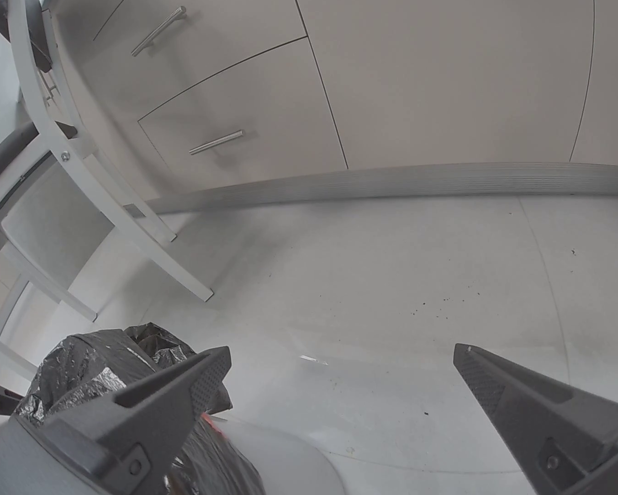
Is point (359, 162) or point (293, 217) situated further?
point (293, 217)

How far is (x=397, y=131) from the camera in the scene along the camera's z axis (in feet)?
1.03

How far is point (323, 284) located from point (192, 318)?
284mm

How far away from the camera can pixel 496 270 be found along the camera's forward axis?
29.6cm

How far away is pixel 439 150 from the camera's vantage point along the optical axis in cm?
31.1

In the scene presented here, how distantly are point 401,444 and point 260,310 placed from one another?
298 millimetres

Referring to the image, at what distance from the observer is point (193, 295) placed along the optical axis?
502 millimetres

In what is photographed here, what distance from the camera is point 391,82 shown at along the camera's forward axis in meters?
0.26

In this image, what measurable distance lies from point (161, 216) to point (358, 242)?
811 mm

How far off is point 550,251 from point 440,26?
37.6 cm

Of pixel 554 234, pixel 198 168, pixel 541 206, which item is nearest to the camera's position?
pixel 554 234

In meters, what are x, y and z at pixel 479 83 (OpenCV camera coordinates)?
(0.215, -0.209, 0.212)

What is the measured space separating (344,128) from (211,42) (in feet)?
0.84

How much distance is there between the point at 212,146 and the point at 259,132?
10.1 cm

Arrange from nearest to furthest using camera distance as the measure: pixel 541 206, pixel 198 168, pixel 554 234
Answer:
pixel 554 234, pixel 541 206, pixel 198 168

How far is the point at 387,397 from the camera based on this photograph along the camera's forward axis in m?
0.26

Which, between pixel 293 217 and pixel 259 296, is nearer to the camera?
pixel 259 296

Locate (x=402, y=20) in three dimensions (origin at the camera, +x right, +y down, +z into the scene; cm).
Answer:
(10.3, -26.7, 19.1)

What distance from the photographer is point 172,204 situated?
80.2 cm

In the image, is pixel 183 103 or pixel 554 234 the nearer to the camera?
pixel 554 234

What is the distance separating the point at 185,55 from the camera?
0.992 ft

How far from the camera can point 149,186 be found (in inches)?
25.36

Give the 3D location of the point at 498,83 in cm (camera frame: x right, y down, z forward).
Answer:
(23.8, -20.8, 20.1)
